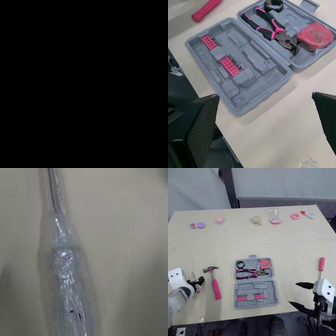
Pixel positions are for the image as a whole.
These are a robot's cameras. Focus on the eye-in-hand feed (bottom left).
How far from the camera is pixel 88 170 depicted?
0.437ft

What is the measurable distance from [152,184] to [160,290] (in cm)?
4.5

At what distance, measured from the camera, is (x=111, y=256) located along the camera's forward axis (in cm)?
12.5

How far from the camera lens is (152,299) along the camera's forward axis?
12.3 cm

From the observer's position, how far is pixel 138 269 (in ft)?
0.413

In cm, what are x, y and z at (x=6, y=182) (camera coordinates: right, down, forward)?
(-3.2, -2.9, 13.1)

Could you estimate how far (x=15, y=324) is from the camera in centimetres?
11.7

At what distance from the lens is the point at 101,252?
12.5 cm

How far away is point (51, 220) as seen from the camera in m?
0.125

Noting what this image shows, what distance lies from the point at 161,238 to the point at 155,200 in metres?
0.016

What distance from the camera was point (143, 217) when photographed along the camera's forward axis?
0.132 meters

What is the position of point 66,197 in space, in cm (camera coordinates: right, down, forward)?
(-0.7, -2.2, 12.8)

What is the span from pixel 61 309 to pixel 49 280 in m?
0.013
